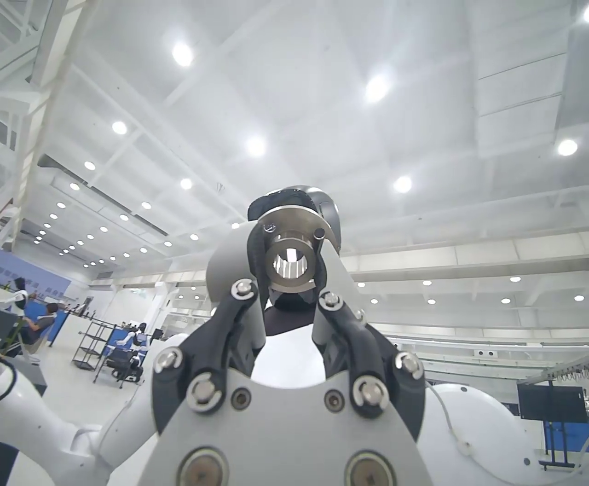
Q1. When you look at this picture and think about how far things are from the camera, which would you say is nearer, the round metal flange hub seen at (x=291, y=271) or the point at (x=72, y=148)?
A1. The round metal flange hub seen at (x=291, y=271).

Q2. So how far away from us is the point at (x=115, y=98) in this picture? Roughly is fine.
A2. Around 11 ft.

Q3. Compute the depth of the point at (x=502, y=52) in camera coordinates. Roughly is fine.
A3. Around 8 ft.

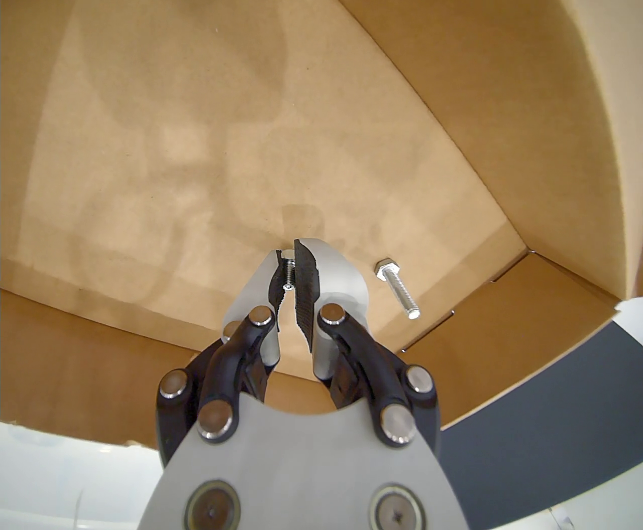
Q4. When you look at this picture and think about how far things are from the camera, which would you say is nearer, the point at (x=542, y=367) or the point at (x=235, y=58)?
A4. The point at (x=235, y=58).

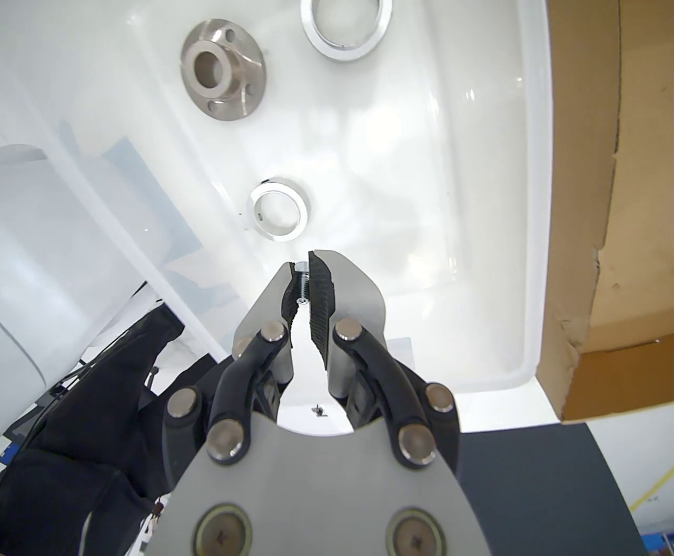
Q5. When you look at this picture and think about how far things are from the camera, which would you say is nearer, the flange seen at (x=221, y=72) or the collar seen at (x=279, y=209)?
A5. The flange.

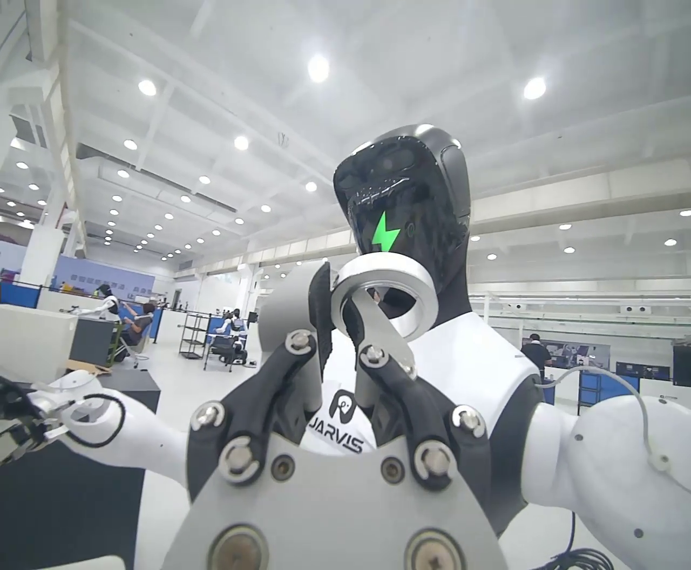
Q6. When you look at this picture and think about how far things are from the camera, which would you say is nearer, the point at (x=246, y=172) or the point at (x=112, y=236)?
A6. The point at (x=246, y=172).

